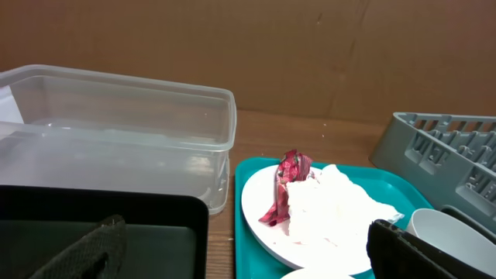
Which vertical adjustment, up or down in the camera picture, aims the jaws straight at the big white plate seen at x=346, y=260?
Answer: That's a move down.
Work out how far left or right the big white plate seen at x=346, y=260 is from the claw. Use centimetres.
Answer: It comes to 11.1 centimetres to the right.
Determine whether the red wrapper or the teal tray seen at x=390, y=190 is closer to the gripper's fingertip.
Answer: The red wrapper.
Robot self-check: advance 6.1 centimetres in gripper direction; still short of the big white plate seen at x=346, y=260?
Answer: yes
